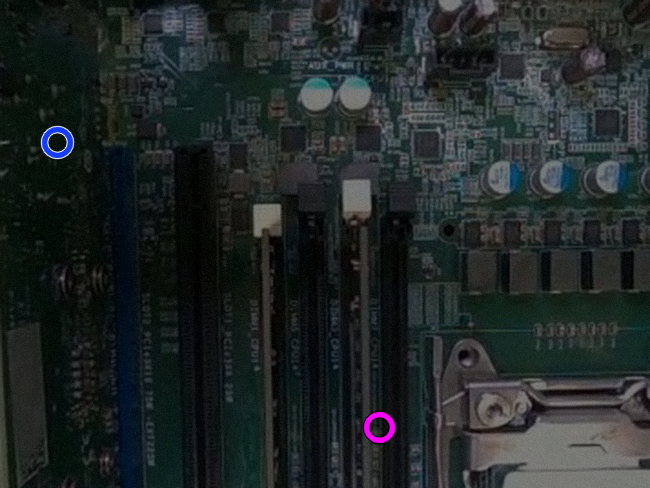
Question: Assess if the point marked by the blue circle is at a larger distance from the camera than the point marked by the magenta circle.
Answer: No

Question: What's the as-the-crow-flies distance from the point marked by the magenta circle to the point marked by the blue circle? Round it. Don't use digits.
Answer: Ten centimetres

